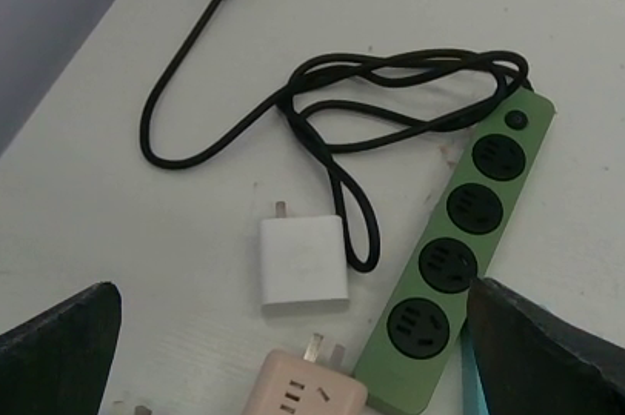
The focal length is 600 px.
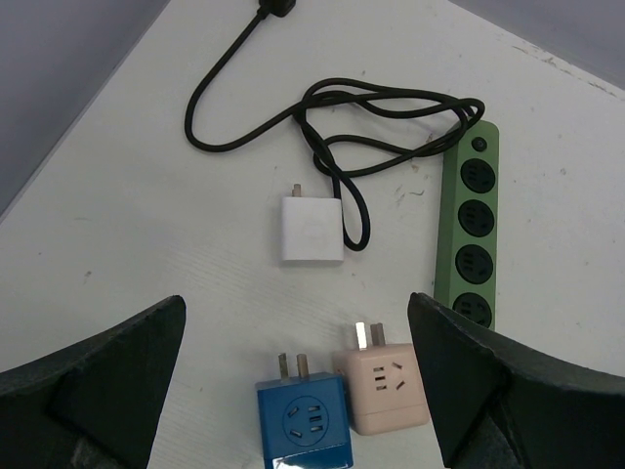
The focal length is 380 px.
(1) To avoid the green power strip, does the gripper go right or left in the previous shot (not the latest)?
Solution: Left.
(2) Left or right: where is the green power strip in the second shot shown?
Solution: Right.
